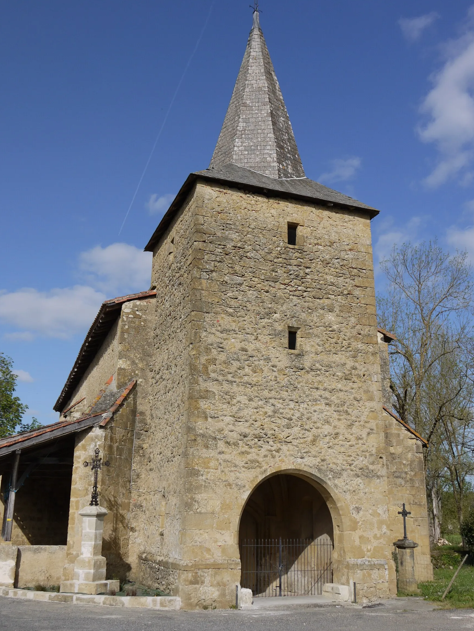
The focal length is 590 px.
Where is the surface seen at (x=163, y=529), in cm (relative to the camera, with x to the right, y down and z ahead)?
(-132, 388, 1074)

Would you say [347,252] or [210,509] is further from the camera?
[347,252]

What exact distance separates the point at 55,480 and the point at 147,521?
500 centimetres

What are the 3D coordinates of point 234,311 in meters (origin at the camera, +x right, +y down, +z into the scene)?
(-0.04, -0.08, 11.22)

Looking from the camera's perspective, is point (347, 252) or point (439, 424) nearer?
point (347, 252)

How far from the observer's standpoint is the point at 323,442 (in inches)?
440

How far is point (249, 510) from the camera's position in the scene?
14.3 metres

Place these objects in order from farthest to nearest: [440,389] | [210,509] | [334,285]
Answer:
[440,389] > [334,285] > [210,509]

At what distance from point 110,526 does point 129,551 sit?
0.70 m

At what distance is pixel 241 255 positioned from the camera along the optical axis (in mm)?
11665

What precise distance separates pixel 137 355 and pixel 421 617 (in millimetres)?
7586

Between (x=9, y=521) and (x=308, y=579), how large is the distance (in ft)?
20.6

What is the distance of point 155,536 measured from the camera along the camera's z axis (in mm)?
11005

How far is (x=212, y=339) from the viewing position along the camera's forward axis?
10855 millimetres

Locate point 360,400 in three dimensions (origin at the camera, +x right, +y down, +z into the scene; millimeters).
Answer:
(2472, 1700, 11769)

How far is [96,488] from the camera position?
1109 cm

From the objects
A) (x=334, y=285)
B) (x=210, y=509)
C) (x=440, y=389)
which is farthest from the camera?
(x=440, y=389)

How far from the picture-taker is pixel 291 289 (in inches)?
469

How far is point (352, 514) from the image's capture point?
36.2ft

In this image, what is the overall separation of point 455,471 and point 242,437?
14678 millimetres

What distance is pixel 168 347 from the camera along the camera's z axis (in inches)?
479

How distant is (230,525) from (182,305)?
4175 mm
